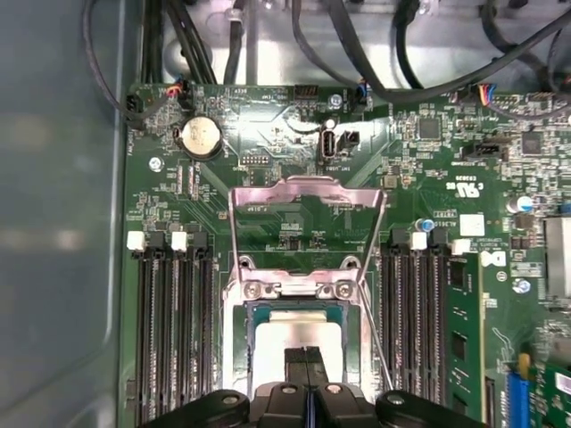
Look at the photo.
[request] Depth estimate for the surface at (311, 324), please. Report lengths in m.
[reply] 0.175 m.
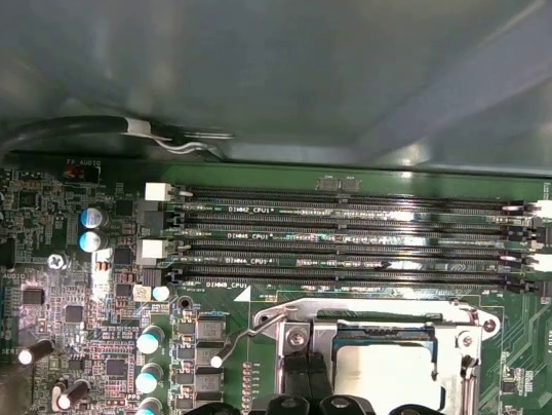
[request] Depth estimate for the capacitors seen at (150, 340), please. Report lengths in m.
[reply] 0.152 m.
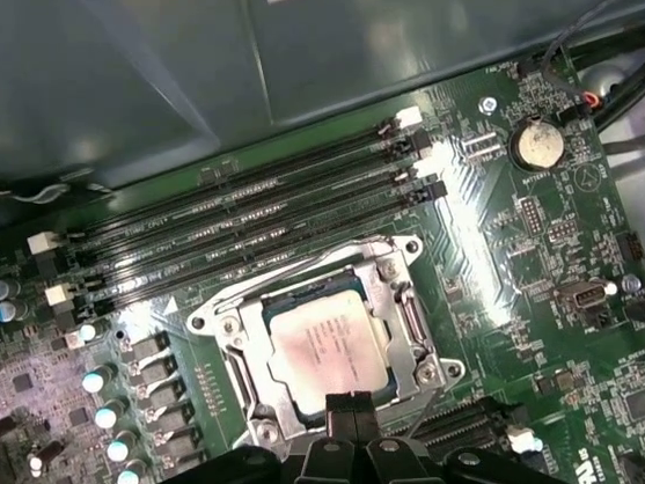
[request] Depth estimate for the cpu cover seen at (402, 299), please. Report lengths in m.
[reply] 0.189 m.
